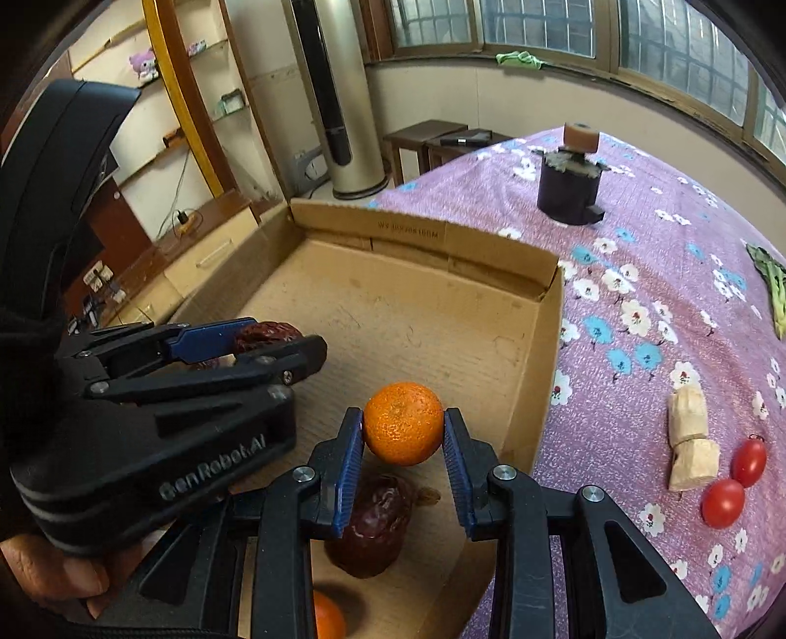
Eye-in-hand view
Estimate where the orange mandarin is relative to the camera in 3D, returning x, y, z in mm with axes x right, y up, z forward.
(1, -31, 105)
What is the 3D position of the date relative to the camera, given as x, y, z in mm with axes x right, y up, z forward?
(-65, 1, 138)
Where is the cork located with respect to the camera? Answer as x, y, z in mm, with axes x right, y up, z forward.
(151, 167, 179)
